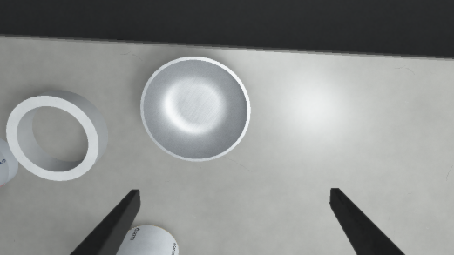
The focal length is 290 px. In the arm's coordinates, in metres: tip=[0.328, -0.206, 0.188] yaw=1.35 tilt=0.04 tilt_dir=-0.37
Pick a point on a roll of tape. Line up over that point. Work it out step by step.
Roll of tape: at (37, 154)
Going straight down, the gripper lands at: (234, 88)
Error right in the image ~ -0.224 m
Error up in the image ~ -0.075 m
Image right, in the arm's axes = (cos(yaw), sin(yaw)) = (cos(1.35), sin(1.35)) = (0.219, 0.976)
Image up, in the arm's axes = (-sin(yaw), cos(yaw)) = (-0.976, 0.219)
Move = error right * image right + error up * image up = -0.224 * (0.219, 0.976) + (-0.075) * (-0.976, 0.219) = (0.024, -0.235) m
New position = tip + move = (0.328, -0.206) + (0.024, -0.235) = (0.352, -0.441) m
Length of the move = sqrt(0.024**2 + (-0.235)**2) = 0.236 m
Lined up already (within 0.02 m)? 0.236 >= 0.02, so no
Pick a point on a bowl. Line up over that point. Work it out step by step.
Bowl: at (195, 109)
Going straight down, the gripper lands at: (234, 88)
Error right in the image ~ -0.044 m
Error up in the image ~ -0.025 m
Image right, in the arm's axes = (cos(yaw), sin(yaw)) = (cos(1.35), sin(1.35)) = (0.219, 0.976)
Image up, in the arm's axes = (-sin(yaw), cos(yaw)) = (-0.976, 0.219)
Move = error right * image right + error up * image up = -0.044 * (0.219, 0.976) + (-0.025) * (-0.976, 0.219) = (0.015, -0.048) m
New position = tip + move = (0.328, -0.206) + (0.015, -0.048) = (0.343, -0.254) m
Length of the move = sqrt(0.015**2 + (-0.048)**2) = 0.050 m
Lined up already (within 0.02 m)? 0.050 >= 0.02, so no
